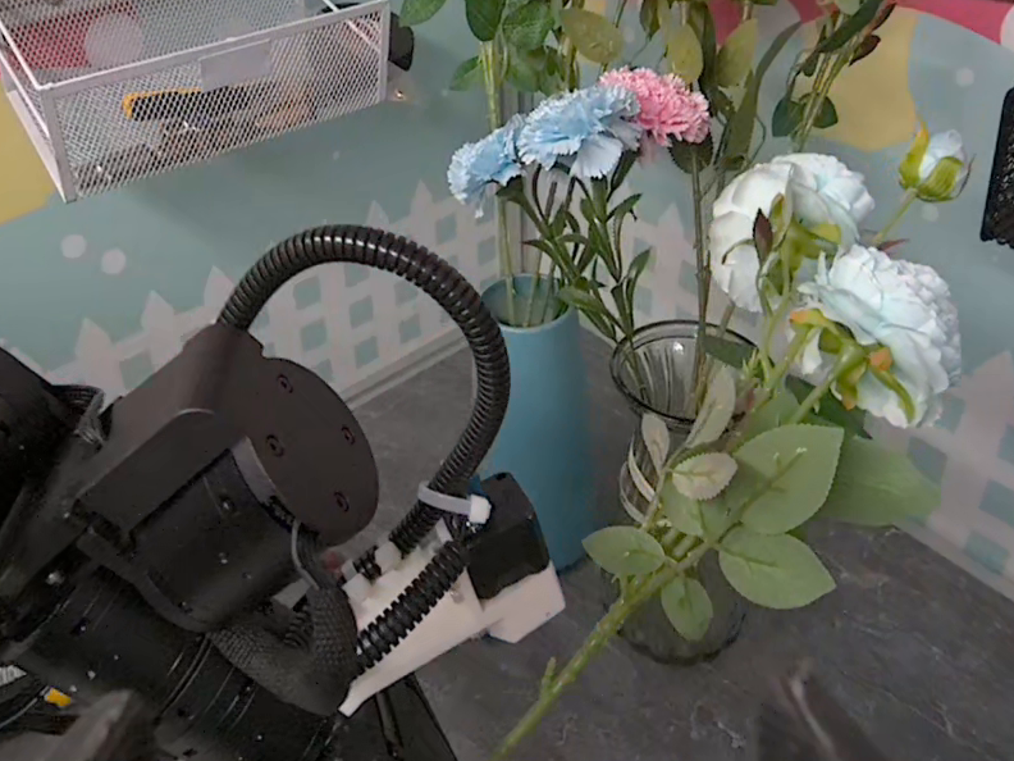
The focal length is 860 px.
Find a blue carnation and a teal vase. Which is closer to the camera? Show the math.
Blue carnation: at (583, 127), depth ≈ 47.5 cm
Teal vase: at (540, 447), depth ≈ 62.3 cm
Compare the depths: 47.5 < 62.3
Closer to the camera: blue carnation
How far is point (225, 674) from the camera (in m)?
0.28
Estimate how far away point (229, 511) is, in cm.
23.7
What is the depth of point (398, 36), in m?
0.69
